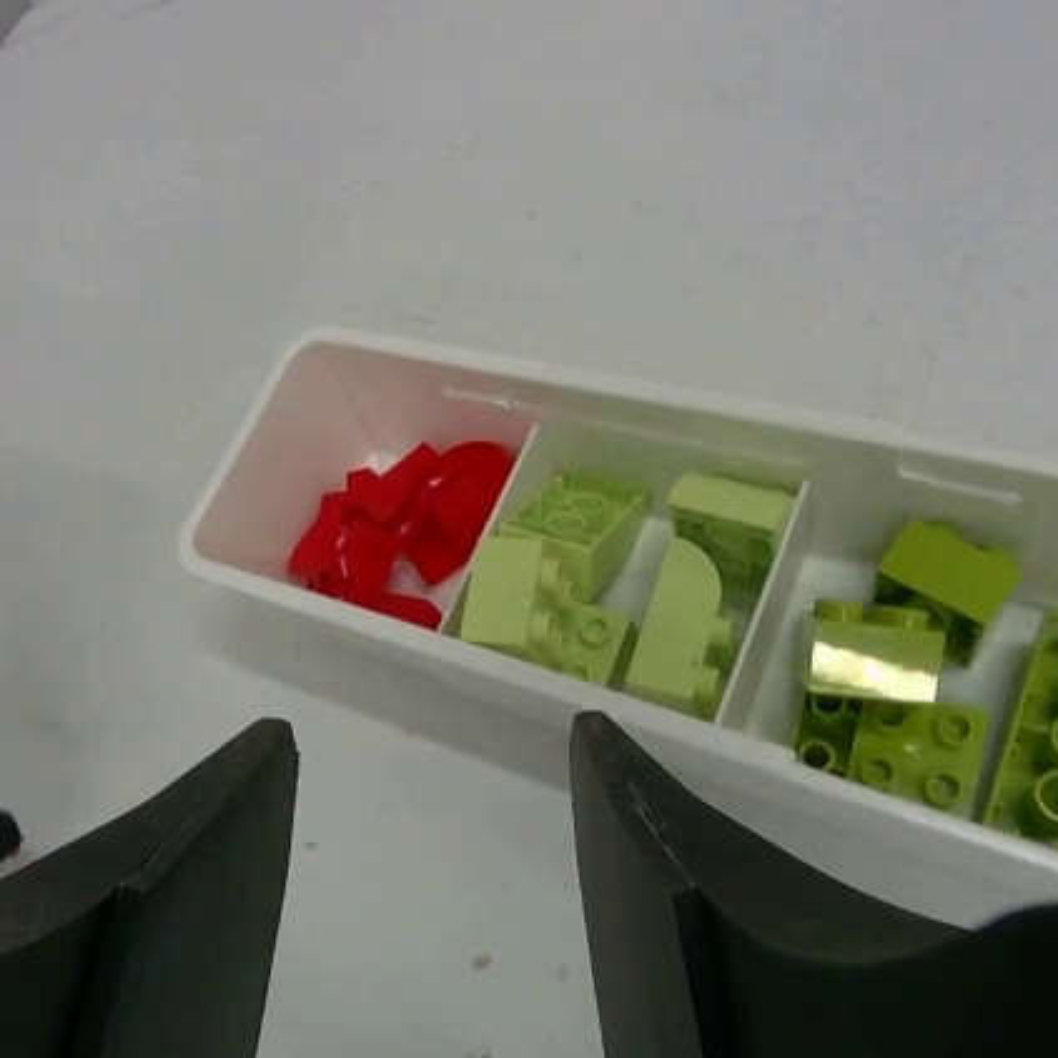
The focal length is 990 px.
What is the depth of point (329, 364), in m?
0.343
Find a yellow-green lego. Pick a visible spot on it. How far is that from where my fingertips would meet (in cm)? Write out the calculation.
Where the fingertips would meet: pixel (431, 737), depth ≈ 14.9 cm
Yellow-green lego: pixel (587, 515), depth ≈ 31.7 cm
Ahead = object depth − fingertip depth = 31.7 − 14.9 = 16.8 cm
Right of the fingertips ≈ 4.4 cm
Down from the fingertips ≈ -4.9 cm
Straight-line distance = √(ahead² + right² + down²) = √(16.8² + 4.4² + (-4.9)²) = 18.0 cm
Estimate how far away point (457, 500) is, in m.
0.333
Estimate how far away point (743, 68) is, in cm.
41.1
